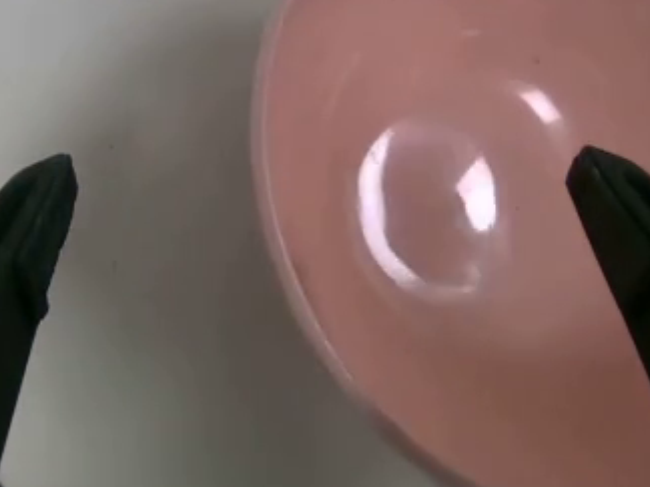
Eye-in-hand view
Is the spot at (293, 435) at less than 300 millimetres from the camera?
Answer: yep
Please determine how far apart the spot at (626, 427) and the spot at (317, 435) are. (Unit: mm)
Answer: 84 millimetres
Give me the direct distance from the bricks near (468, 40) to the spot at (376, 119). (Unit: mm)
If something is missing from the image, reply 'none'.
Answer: none
